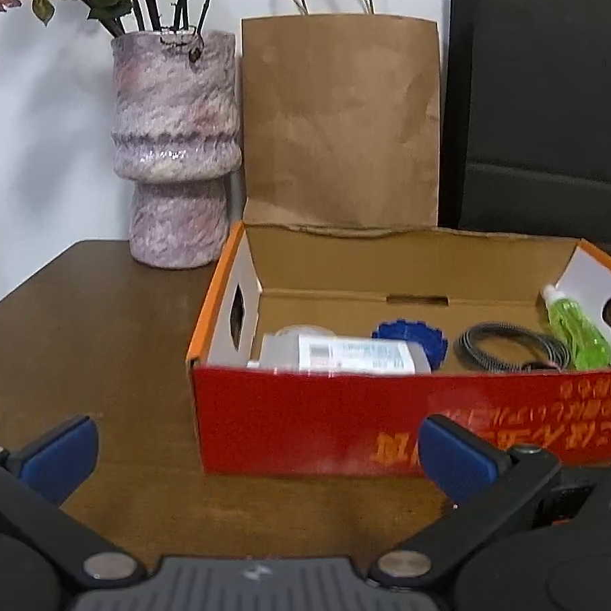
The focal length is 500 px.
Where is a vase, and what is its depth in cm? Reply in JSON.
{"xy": [178, 111], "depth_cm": 43.6}
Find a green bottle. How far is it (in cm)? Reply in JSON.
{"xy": [566, 318], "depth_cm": 35.9}
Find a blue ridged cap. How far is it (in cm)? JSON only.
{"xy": [421, 327], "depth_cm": 35.5}
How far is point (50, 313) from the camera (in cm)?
42.4
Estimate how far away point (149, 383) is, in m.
0.329
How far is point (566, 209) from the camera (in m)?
0.424
